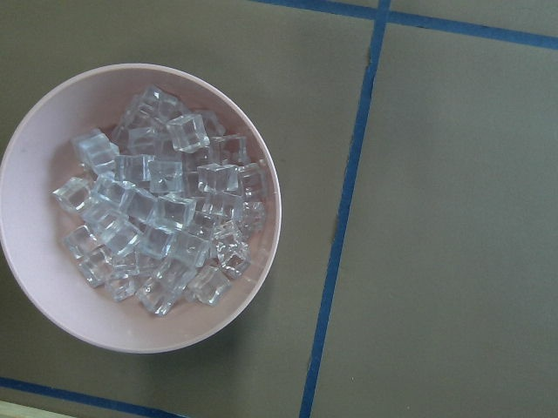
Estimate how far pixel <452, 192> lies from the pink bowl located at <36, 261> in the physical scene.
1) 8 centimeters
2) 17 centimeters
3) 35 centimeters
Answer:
3
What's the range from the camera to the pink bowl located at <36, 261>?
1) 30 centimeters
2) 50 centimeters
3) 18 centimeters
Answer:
1
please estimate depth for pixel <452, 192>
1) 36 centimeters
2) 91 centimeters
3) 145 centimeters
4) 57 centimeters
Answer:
1
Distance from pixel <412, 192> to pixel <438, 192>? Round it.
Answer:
2 centimeters
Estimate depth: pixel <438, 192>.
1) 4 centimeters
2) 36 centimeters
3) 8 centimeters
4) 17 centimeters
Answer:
2
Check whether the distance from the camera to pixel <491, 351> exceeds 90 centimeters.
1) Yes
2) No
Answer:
2
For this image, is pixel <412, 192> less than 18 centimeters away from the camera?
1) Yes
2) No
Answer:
2
